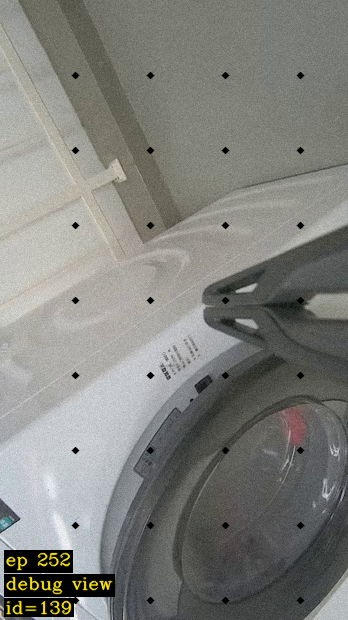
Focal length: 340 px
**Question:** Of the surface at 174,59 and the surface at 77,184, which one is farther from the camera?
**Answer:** surface at 77,184

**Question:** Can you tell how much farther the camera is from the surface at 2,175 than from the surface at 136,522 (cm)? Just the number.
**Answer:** 72.4

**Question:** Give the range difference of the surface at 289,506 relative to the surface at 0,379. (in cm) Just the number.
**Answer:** 16.7

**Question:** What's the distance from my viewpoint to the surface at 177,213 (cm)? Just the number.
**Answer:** 108.9

